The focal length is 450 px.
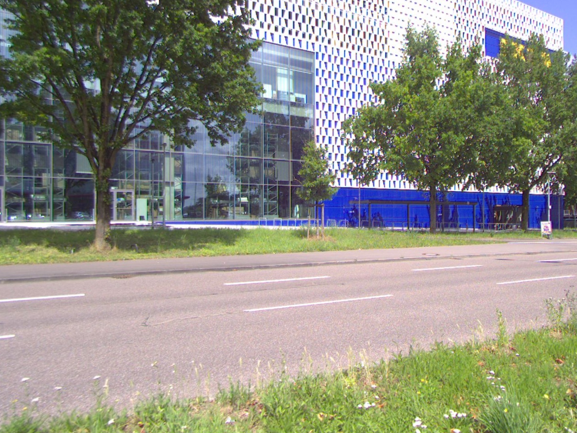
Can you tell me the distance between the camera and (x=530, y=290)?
832cm

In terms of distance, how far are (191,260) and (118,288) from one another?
5.49 metres

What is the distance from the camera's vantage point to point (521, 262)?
46.2 feet

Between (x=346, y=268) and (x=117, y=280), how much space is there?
626 centimetres

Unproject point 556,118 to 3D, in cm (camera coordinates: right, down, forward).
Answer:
(2319, -813, 3723)

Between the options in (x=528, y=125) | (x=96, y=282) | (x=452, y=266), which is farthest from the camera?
(x=528, y=125)

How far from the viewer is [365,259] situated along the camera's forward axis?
16.9 metres

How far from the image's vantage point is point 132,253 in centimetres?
1663

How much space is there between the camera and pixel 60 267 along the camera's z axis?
1322 cm

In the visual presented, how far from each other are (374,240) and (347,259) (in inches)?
239

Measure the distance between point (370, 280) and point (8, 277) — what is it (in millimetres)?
9137

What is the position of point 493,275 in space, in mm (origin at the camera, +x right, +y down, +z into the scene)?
(5060, 1388, 10760)

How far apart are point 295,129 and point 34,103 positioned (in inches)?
1374

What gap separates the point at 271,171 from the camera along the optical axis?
161 feet

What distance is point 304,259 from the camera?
15873mm

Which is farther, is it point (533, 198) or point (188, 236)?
point (533, 198)

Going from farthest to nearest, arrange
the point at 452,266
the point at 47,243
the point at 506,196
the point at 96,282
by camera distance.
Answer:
the point at 506,196, the point at 47,243, the point at 452,266, the point at 96,282

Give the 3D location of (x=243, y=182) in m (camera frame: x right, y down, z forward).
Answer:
(-5.07, -3.78, 51.65)

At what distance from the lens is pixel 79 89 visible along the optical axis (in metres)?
16.9

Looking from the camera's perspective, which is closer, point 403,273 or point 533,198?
point 403,273

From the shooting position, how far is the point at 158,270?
13552 mm

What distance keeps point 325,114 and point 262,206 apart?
425 inches

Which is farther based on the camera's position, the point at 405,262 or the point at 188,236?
the point at 188,236
